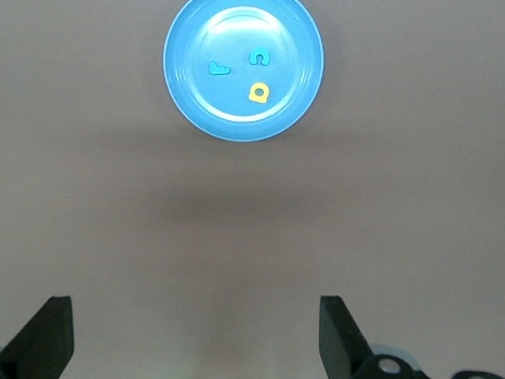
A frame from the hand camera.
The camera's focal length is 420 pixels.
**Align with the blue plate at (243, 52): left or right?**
right

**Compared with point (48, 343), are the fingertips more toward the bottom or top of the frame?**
top

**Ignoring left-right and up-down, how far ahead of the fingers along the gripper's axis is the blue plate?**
0.384 m

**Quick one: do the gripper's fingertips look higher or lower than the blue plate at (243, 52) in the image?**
lower

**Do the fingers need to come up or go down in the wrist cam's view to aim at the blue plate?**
up

